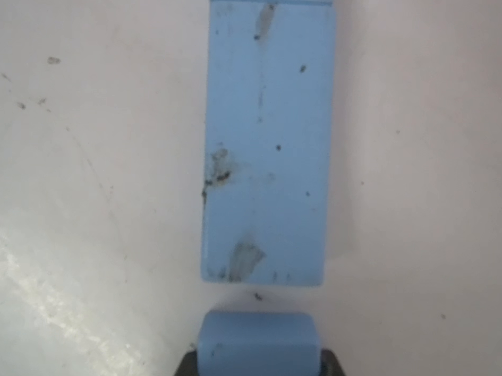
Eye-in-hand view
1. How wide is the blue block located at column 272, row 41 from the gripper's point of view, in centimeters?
Looks like 2.9 cm.
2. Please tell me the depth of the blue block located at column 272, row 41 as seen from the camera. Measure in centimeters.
8.2 cm, roughly.
